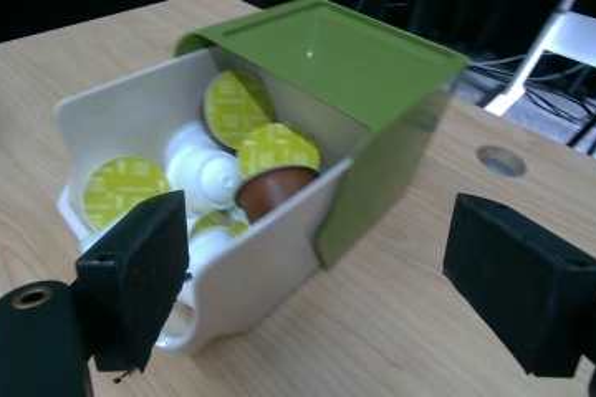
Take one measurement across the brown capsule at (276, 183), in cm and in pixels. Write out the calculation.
Real size ≈ 3.9 cm
Edges: (242, 208), (300, 167)
Size in the image = √((300 - 242)² + (208 - 167)²) = 71 px
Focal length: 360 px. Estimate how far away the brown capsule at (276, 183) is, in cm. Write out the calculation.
Depth = focal length × real size / size in the image = 360 × 3.9 / 71 = 19.8 cm
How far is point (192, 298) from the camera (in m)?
0.143
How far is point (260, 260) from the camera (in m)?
0.168
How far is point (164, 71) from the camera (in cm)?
22.6
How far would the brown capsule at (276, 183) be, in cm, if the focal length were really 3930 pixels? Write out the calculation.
Depth = focal length × real size / size in the image = 3930 × 3.9 / 71 = 215.9 cm
